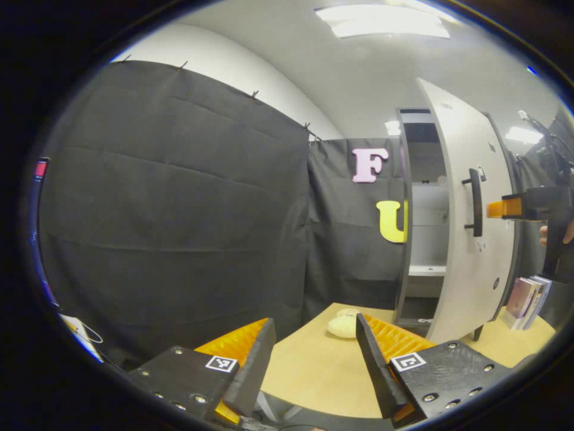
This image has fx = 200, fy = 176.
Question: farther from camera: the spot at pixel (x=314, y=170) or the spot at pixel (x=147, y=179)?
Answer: For the spot at pixel (x=314, y=170) versus the spot at pixel (x=147, y=179), the deeper object is the spot at pixel (x=314, y=170).

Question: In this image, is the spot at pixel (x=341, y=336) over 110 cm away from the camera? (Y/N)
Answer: N

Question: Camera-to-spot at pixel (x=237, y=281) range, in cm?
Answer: The spot at pixel (x=237, y=281) is at a depth of 93.3 cm.

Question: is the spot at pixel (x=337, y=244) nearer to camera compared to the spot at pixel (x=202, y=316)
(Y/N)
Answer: N

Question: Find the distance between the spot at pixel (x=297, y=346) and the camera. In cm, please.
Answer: From the viewpoint of this photo, the spot at pixel (x=297, y=346) is 54.6 cm away.

